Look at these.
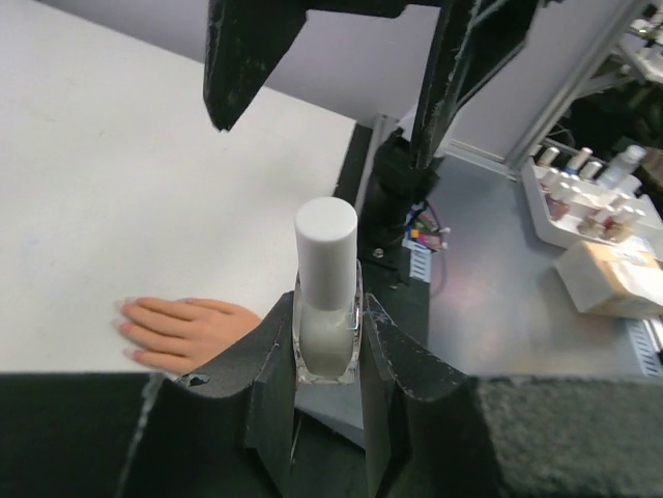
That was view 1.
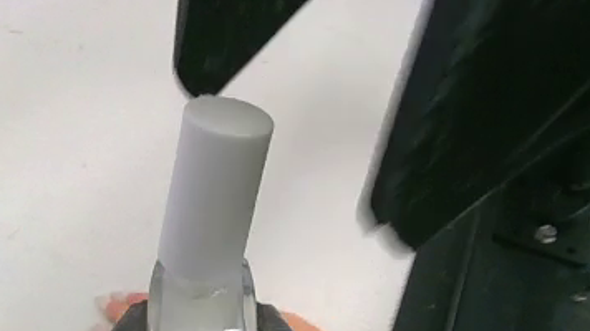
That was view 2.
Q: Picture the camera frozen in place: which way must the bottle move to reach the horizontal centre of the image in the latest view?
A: right
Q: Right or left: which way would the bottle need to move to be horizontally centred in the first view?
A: left
